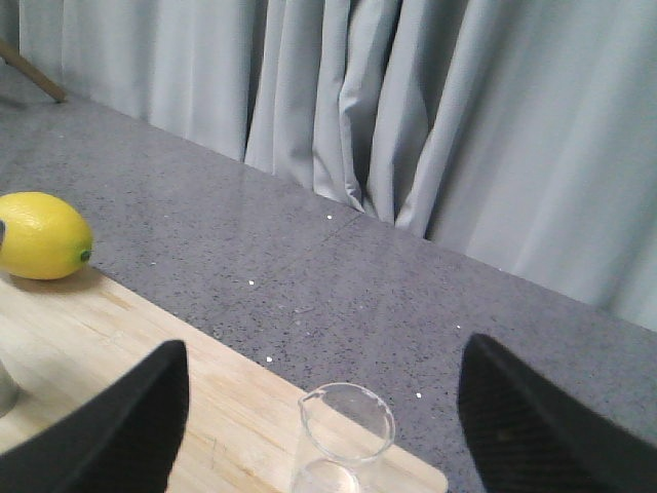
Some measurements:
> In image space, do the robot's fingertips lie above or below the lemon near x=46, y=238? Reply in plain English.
The robot's fingertips appear below the lemon near x=46, y=238 in the picture.
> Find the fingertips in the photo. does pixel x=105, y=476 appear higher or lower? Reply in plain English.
Pixel x=105, y=476 is lower in the photo.
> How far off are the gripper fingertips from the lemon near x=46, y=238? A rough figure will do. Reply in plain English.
About 325 mm from the lemon near x=46, y=238.
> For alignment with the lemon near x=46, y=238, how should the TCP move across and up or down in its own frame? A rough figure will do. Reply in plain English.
Move 203 mm left and 60 mm down.
